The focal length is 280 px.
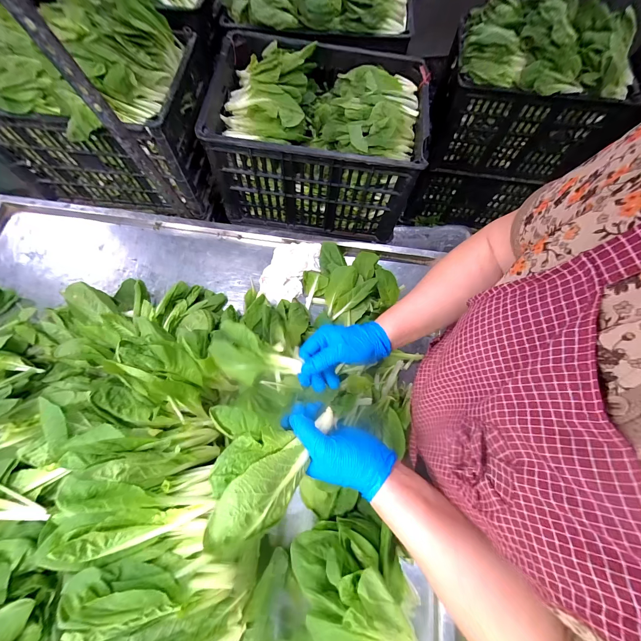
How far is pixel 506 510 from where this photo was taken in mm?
214

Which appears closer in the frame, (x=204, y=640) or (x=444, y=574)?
(x=444, y=574)

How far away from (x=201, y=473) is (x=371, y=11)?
0.972 meters

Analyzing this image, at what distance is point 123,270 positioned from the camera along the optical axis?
24.52 inches

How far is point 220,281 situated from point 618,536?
0.642 metres

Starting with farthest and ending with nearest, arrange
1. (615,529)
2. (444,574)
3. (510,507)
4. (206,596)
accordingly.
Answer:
(206,596)
(444,574)
(510,507)
(615,529)

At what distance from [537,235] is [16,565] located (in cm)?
64.9

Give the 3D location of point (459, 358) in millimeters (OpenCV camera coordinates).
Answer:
(146, 40, 294)

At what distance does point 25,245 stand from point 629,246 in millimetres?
986

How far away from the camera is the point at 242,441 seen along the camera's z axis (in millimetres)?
315

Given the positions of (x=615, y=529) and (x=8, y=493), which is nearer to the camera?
(x=615, y=529)

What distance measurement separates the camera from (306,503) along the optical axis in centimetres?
48.1

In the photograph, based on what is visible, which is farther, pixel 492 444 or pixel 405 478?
pixel 405 478

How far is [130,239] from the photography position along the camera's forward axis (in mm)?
639

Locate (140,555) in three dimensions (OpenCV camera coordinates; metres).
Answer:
(-0.212, 0.276, 0.329)

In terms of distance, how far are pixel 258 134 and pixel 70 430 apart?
2.110 feet

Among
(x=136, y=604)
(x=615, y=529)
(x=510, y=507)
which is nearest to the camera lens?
(x=615, y=529)

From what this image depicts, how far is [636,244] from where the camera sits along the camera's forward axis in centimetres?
17.9

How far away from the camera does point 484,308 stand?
0.274m

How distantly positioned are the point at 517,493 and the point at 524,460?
0.024 meters

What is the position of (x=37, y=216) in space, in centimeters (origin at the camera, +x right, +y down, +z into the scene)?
(-66.3, -24.3, 65.4)

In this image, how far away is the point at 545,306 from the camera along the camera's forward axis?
0.725ft

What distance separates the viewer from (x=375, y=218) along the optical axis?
0.739 metres
